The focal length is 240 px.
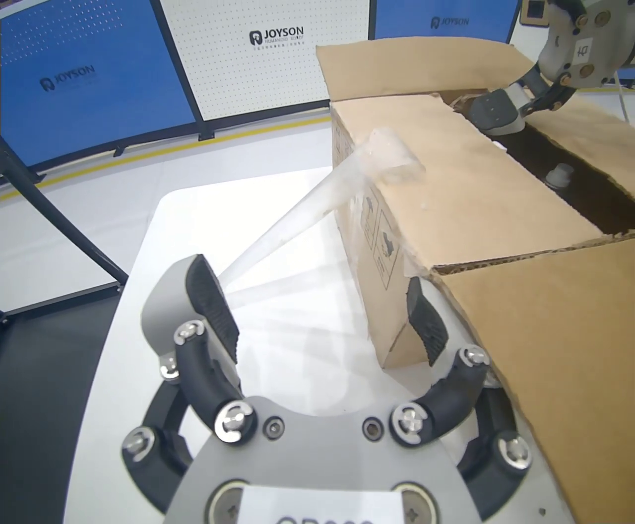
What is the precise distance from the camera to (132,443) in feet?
0.197

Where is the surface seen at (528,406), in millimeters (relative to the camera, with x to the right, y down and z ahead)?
(66, 46, 71)

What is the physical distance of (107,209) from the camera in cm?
144.9

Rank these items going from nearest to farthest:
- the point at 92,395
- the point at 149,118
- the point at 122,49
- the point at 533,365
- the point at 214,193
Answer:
the point at 533,365, the point at 92,395, the point at 214,193, the point at 122,49, the point at 149,118

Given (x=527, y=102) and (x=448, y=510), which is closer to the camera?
(x=448, y=510)

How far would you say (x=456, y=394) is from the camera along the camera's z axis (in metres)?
0.067

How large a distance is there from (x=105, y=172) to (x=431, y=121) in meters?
2.380

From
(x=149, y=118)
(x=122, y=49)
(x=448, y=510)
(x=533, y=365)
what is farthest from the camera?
(x=149, y=118)

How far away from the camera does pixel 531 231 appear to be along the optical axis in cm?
12.3

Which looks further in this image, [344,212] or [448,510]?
[344,212]

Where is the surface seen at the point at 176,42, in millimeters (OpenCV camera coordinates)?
(-994, -1494, 1492)

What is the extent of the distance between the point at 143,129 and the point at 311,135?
134.8cm

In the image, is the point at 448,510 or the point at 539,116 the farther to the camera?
the point at 539,116

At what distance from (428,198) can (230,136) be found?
87.34 inches

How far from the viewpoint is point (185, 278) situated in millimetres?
87

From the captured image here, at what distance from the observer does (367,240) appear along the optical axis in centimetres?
20.2

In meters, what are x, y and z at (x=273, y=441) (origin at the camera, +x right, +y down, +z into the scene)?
(-0.012, 0.043, 0.055)

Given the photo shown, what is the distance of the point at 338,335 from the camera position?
25.7 cm

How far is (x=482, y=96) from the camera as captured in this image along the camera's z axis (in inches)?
8.81

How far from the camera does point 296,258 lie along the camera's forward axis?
0.328 metres

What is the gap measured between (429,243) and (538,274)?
1.96 inches

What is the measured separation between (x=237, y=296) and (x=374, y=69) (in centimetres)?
31.6

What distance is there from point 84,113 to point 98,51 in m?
0.456
